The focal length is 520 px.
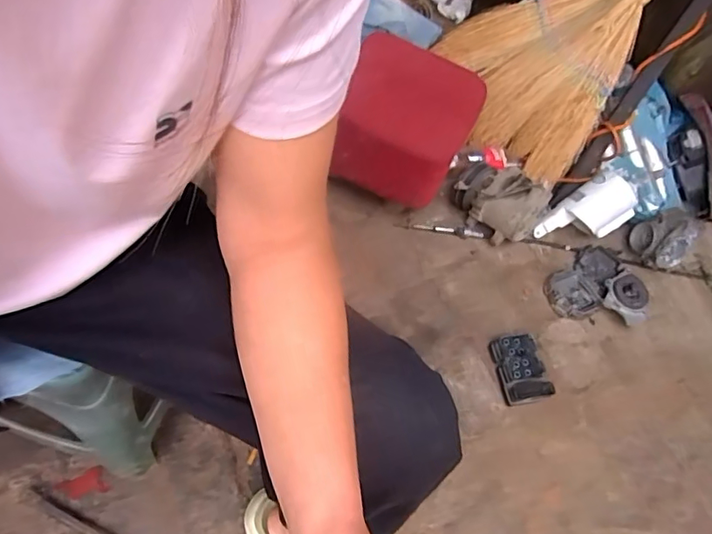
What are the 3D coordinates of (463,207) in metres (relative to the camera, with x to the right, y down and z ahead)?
(0.224, -0.124, 1.129)

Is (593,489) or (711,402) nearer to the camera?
(593,489)

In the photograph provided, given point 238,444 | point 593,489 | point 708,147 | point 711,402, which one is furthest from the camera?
point 708,147

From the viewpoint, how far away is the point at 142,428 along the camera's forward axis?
68.5 cm

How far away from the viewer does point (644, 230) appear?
3.874 feet

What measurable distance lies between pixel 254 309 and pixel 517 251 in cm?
88.6

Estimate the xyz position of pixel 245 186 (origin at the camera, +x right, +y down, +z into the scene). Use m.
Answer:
(-0.072, -0.052, 0.337)

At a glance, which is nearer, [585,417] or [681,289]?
[585,417]

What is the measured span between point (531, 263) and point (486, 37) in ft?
1.628

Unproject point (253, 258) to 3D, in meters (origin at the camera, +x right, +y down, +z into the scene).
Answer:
(-0.071, -0.005, 0.356)

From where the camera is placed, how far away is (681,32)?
1117mm

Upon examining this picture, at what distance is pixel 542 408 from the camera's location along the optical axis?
0.958m

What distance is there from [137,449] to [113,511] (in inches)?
4.93

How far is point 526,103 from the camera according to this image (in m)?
1.198

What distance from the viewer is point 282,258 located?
0.346m

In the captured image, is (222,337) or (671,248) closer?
(222,337)

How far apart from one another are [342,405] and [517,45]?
41.33 inches

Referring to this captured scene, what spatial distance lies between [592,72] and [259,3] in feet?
3.602

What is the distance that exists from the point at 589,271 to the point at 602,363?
199 mm

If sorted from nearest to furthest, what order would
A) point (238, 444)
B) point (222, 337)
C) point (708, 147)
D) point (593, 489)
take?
point (222, 337)
point (238, 444)
point (593, 489)
point (708, 147)

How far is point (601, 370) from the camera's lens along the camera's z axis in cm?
103.6

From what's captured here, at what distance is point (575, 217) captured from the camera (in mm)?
1136

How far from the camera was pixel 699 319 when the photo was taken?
1161 mm
